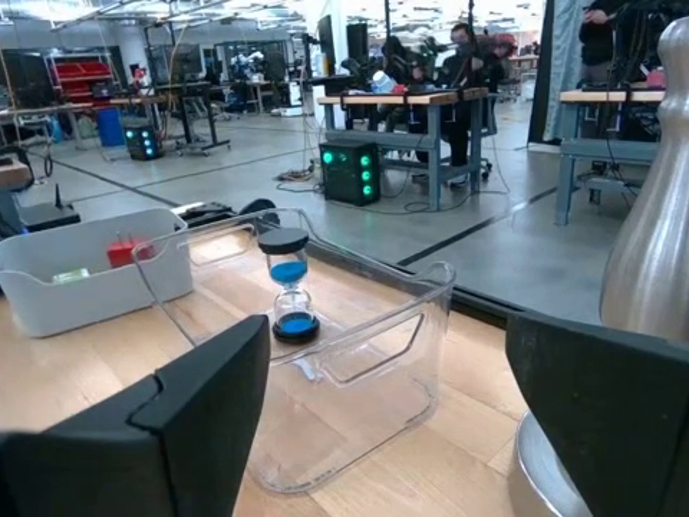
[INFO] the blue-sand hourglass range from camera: 404 millimetres
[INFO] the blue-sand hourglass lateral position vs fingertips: 69 millimetres left
